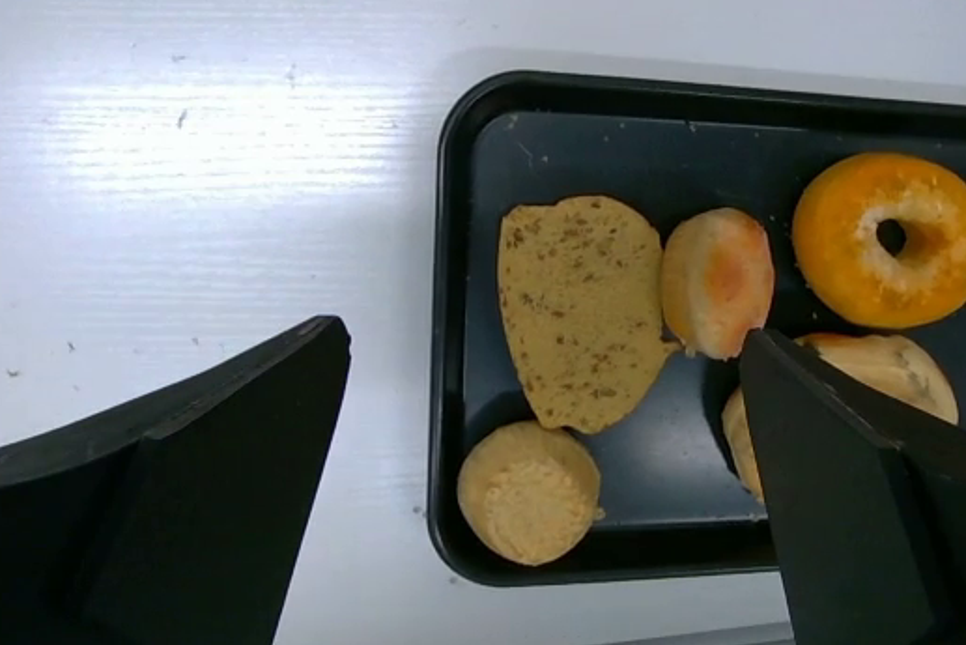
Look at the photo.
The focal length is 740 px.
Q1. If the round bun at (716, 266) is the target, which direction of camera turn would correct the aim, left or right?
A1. right

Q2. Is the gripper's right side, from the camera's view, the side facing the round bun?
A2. yes

